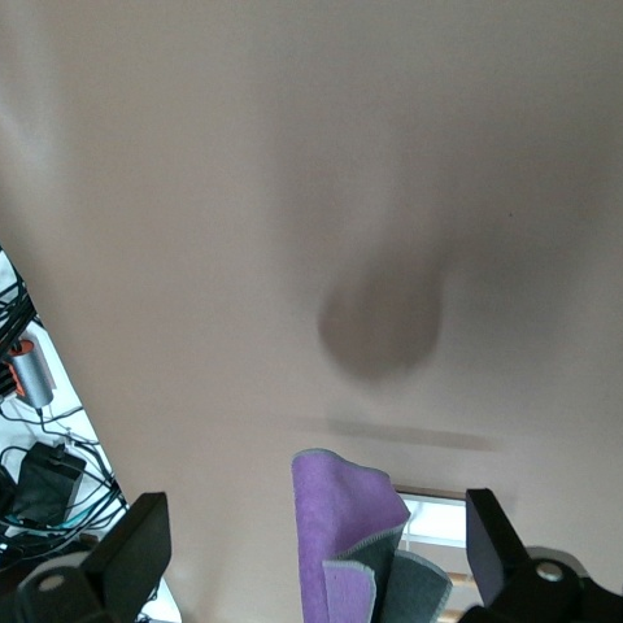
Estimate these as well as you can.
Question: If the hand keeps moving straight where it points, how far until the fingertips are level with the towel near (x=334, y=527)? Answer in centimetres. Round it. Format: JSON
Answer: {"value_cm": 14}

